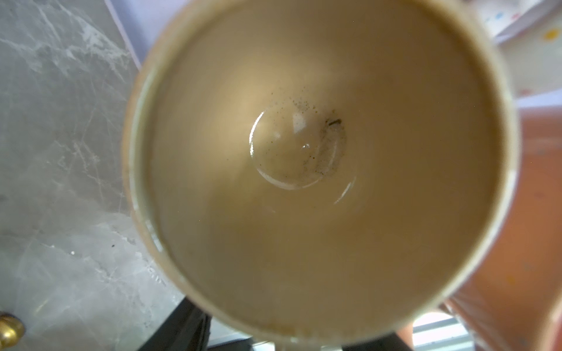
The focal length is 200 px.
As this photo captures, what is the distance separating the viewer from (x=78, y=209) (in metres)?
0.152

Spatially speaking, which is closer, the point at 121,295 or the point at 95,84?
the point at 95,84

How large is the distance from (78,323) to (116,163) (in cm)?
15.8

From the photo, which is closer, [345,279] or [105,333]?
[345,279]

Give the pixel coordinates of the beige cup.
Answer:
(319,167)

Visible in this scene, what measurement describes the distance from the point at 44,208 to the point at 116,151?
81 mm

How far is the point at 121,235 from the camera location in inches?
6.14

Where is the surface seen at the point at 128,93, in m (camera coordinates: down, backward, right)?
(-0.048, -0.129, -0.095)

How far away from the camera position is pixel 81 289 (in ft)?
0.563

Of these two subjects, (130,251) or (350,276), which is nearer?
(350,276)

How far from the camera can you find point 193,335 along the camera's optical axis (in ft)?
0.234

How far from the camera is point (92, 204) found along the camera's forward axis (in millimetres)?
150

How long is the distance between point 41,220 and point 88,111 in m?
0.098

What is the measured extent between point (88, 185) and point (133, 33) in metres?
0.107

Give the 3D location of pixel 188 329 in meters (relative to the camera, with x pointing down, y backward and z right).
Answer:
(0.050, -0.067, -0.029)

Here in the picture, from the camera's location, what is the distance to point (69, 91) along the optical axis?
131mm

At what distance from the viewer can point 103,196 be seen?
5.84 inches

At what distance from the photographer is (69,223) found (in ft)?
0.510
